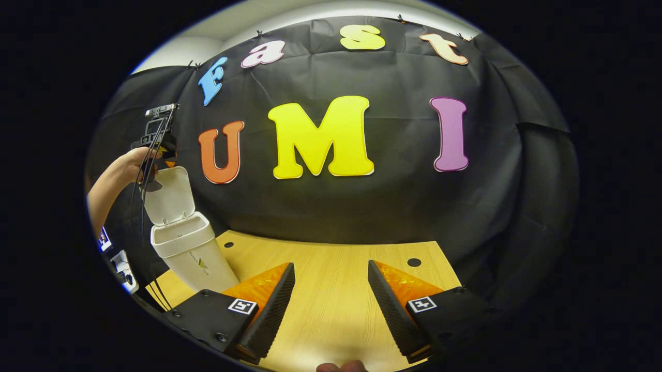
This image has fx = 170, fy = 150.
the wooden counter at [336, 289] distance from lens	427 mm
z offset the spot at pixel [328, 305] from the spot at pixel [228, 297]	295 mm
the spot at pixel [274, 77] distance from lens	489 mm
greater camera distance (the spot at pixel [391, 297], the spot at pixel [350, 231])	the spot at pixel [350, 231]
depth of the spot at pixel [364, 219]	593 mm
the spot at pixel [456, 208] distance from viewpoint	501 mm
